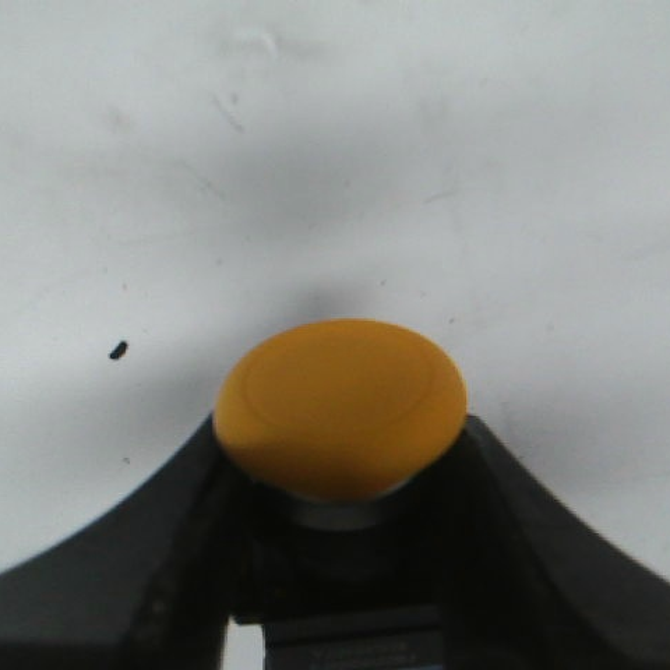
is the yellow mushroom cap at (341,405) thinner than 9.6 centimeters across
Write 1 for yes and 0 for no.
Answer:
1
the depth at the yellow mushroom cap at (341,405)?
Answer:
10.4 centimeters.
